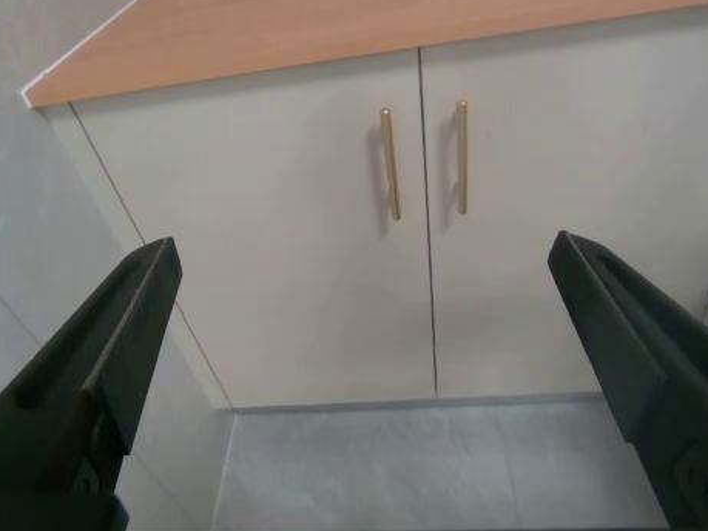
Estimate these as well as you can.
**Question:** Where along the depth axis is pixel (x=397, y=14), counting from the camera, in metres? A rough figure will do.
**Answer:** Approx. 0.58 meters.

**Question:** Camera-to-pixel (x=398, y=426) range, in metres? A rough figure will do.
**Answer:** Approx. 1.02 meters.

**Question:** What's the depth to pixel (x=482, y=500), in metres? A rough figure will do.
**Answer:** Approx. 0.90 meters.

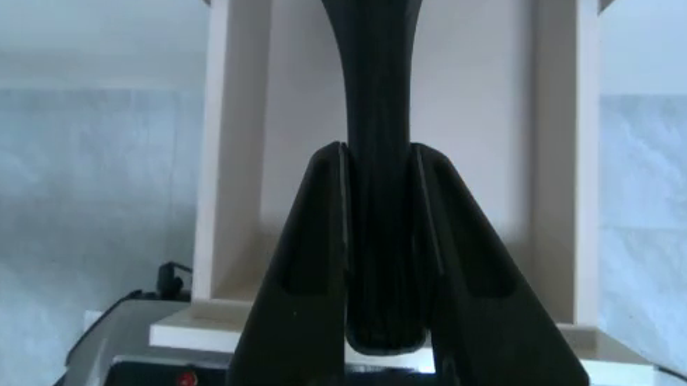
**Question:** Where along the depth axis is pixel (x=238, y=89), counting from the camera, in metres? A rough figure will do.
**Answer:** Approx. 0.46 meters.

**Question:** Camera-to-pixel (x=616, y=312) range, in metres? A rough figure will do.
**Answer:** Approx. 0.89 meters.

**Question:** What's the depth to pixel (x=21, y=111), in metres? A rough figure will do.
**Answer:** Approx. 1.01 meters.

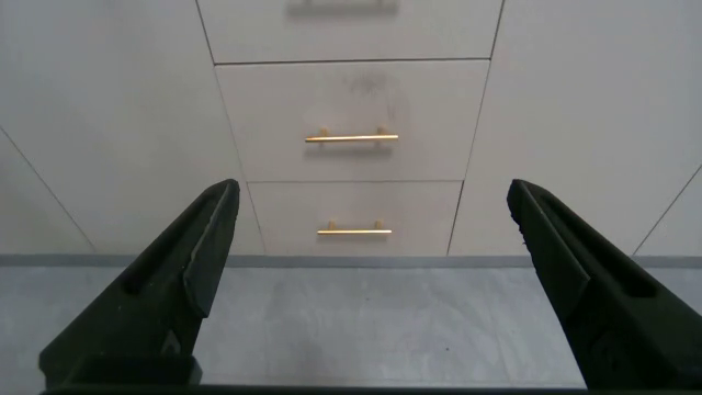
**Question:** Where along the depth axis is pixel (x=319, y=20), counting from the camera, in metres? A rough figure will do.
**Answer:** Approx. 0.49 meters.

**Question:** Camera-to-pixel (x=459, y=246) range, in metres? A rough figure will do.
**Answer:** Approx. 0.84 meters.

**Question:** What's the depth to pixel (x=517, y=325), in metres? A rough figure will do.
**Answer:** Approx. 0.78 meters.

